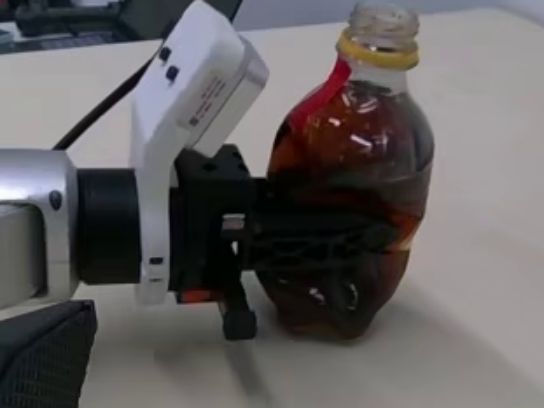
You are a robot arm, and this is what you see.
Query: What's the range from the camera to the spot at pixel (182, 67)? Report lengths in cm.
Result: approx. 25.0 cm
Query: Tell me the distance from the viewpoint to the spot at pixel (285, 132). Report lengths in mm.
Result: approx. 299 mm
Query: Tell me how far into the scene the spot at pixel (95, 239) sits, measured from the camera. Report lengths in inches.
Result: approx. 10.3 in
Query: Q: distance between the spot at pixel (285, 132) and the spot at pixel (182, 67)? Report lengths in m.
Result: approx. 0.064 m
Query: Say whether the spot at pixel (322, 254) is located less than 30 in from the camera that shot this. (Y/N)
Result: Y
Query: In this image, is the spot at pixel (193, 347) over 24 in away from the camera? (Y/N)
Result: N
